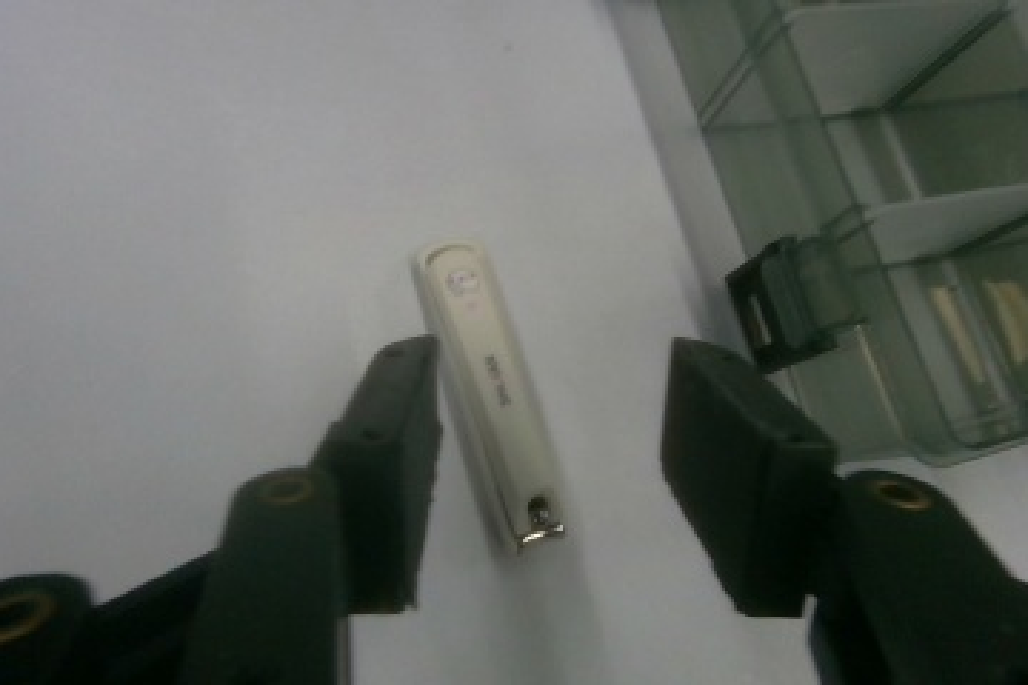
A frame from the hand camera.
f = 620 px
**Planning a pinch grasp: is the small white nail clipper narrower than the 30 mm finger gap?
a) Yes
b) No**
a

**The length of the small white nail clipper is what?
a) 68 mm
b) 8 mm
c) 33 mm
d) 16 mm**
a

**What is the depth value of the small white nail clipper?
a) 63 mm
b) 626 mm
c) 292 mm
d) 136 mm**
d

